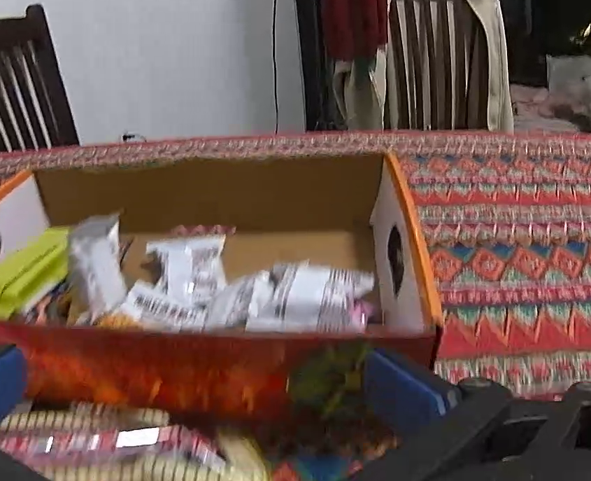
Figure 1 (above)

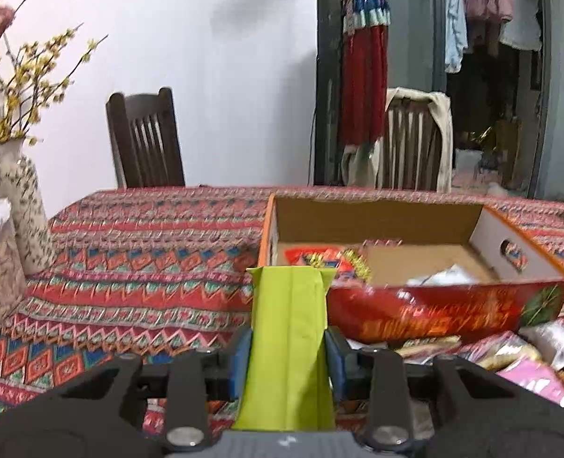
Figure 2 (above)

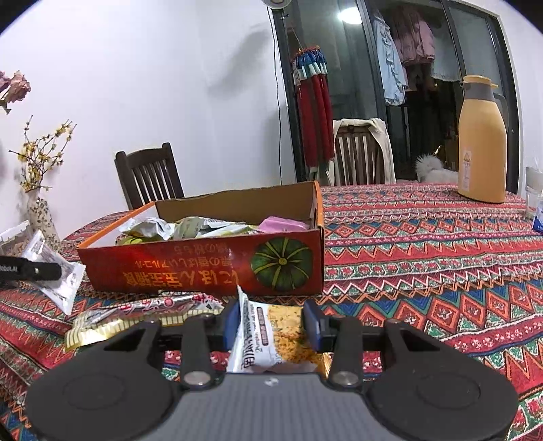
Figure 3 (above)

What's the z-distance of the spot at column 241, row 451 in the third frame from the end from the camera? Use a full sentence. The distance between the lens and the spot at column 241, row 451 in the third frame from the end is 23.5 centimeters.
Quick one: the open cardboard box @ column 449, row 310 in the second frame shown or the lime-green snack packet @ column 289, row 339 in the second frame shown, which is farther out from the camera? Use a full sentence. Comparing the open cardboard box @ column 449, row 310 in the second frame shown and the lime-green snack packet @ column 289, row 339 in the second frame shown, the more distant object is the open cardboard box.
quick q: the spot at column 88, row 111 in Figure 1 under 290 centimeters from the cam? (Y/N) Y
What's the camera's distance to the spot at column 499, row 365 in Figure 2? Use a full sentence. In camera coordinates, the spot at column 499, row 365 in Figure 2 has a depth of 23.1 centimeters.
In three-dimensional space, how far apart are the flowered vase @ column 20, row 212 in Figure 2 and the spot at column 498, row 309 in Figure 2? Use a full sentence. The estimated distance from the spot at column 498, row 309 in Figure 2 to the flowered vase @ column 20, row 212 in Figure 2 is 57.5 centimeters.
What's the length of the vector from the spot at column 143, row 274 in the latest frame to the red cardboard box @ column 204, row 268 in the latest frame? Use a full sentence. The spot at column 143, row 274 in the latest frame and the red cardboard box @ column 204, row 268 in the latest frame sit about 8.5 centimeters from each other.
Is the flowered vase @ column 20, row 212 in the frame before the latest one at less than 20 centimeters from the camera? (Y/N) N
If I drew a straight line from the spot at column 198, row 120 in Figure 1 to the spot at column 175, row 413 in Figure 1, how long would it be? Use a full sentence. A straight line from the spot at column 198, row 120 in Figure 1 to the spot at column 175, row 413 in Figure 1 would be 182.3 centimeters long.
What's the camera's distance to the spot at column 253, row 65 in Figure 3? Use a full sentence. The estimated depth of the spot at column 253, row 65 in Figure 3 from the camera is 159.9 centimeters.
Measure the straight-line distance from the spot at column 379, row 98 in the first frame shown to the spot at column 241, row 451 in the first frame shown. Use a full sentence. The vector from the spot at column 379, row 98 in the first frame shown to the spot at column 241, row 451 in the first frame shown has a length of 142.5 centimeters.
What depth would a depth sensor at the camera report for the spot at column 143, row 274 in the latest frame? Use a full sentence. The distance from the camera to the spot at column 143, row 274 in the latest frame is 26.8 centimeters.
